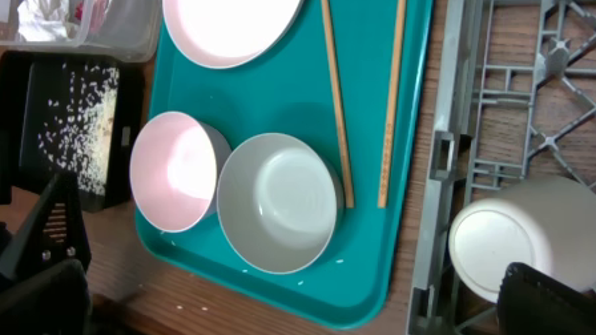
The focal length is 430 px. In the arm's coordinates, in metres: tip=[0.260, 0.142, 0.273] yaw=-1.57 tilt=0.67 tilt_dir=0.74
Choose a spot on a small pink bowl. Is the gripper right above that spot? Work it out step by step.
Small pink bowl: at (181, 149)
Where the gripper would land: (437, 202)
Error right in the image ~ -0.289 m
Error up in the image ~ 0.029 m
Image right, in the arm's axes = (cos(yaw), sin(yaw)) = (cos(-1.57), sin(-1.57)) = (0.001, -1.000)
Image up, in the arm's axes = (-sin(yaw), cos(yaw)) = (1.000, 0.001)
Move = error right * image right + error up * image up = -0.289 * (0.001, -1.000) + 0.029 * (1.000, 0.001) = (0.029, 0.289) m
New position = tip + move = (0.260, 0.142) + (0.029, 0.289) = (0.289, 0.431) m
Distance to move = sqrt(0.029**2 + 0.289**2) = 0.290 m
Lined up (within 0.02 m)? 0.290 >= 0.02, so no
